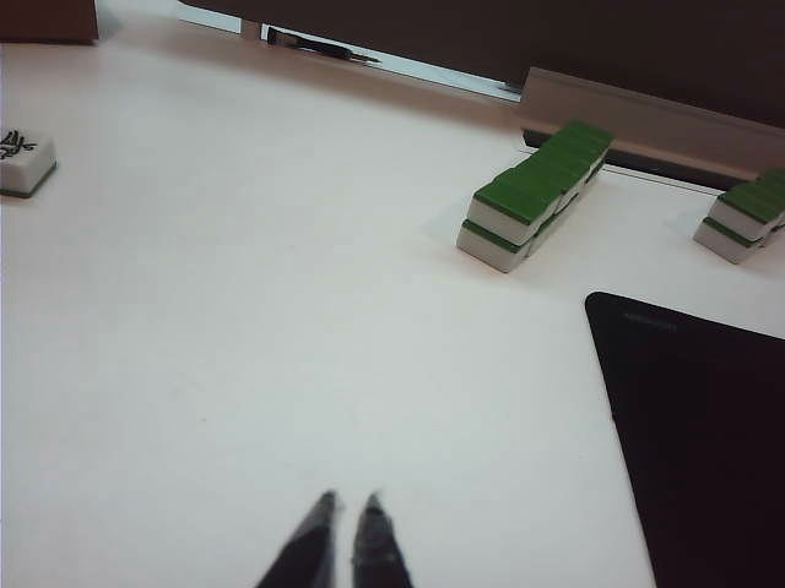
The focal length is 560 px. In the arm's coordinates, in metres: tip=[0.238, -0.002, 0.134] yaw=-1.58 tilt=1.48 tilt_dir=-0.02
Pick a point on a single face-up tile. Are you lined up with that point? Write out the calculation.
Single face-up tile: at (25, 161)
Spot straight below the gripper: below the image
Error right in the image ~ -0.200 m
Error up in the image ~ 0.247 m
Image right, in the arm's axes = (cos(yaw), sin(yaw)) = (cos(-1.58), sin(-1.58)) = (-0.009, -1.000)
Image up, in the arm's axes = (-sin(yaw), cos(yaw)) = (1.000, -0.009)
Move = error right * image right + error up * image up = -0.200 * (-0.009, -1.000) + 0.247 * (1.000, -0.009) = (0.249, 0.198) m
Target = tip + move = (0.238, -0.002) + (0.249, 0.198) = (0.487, 0.196) m
Length of the move = sqrt(0.249**2 + 0.198**2) = 0.318 m
Lined up (within 0.02 m)? 0.318 >= 0.02, so no
